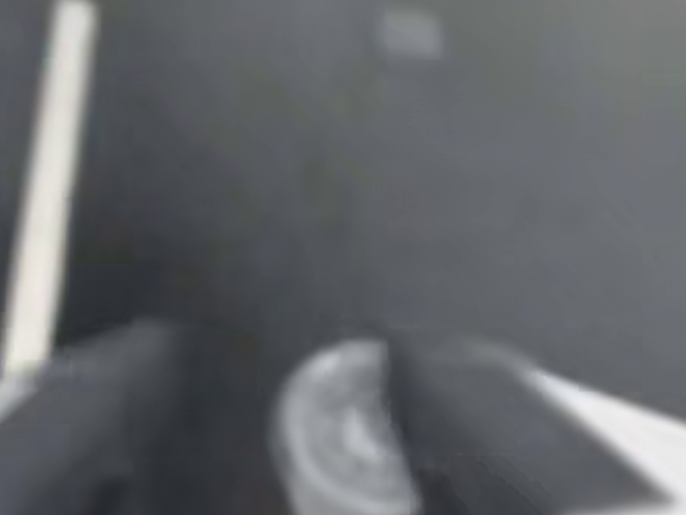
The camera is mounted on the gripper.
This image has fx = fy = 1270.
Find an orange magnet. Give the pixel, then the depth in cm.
not in this picture
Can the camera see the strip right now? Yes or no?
yes
